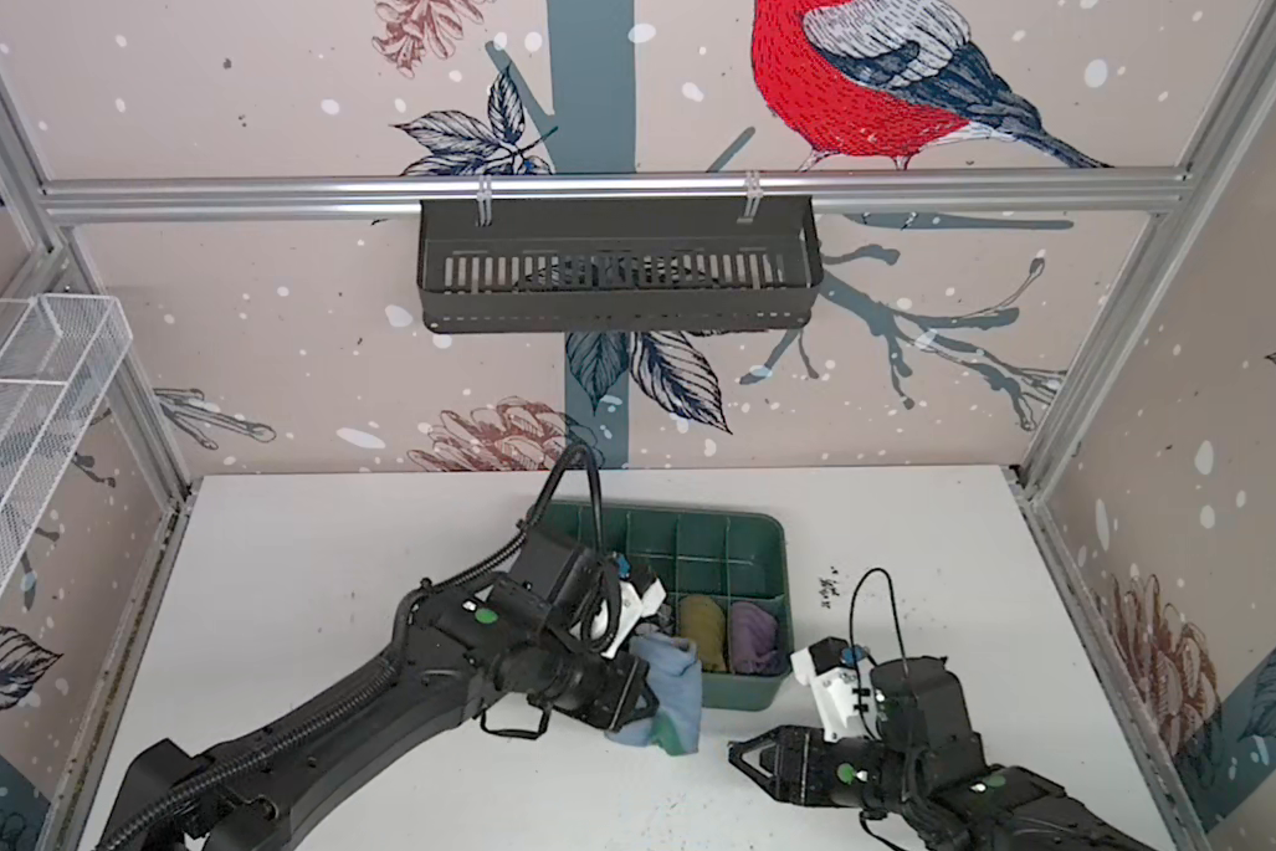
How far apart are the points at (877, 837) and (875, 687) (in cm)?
14.1
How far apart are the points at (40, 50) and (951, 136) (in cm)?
89.7
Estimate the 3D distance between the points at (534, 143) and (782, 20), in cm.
26.3
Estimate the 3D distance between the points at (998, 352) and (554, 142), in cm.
60.9
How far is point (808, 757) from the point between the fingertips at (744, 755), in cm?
10.9
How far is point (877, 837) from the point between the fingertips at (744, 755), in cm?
14.7
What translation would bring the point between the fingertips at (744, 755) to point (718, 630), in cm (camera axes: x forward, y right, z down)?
13.2, -0.2, -10.9
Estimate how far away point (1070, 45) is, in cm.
85.4
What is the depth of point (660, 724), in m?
0.806
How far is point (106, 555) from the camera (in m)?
1.158
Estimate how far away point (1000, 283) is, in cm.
105.2
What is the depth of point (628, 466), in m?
1.251
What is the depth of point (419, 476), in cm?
125.2
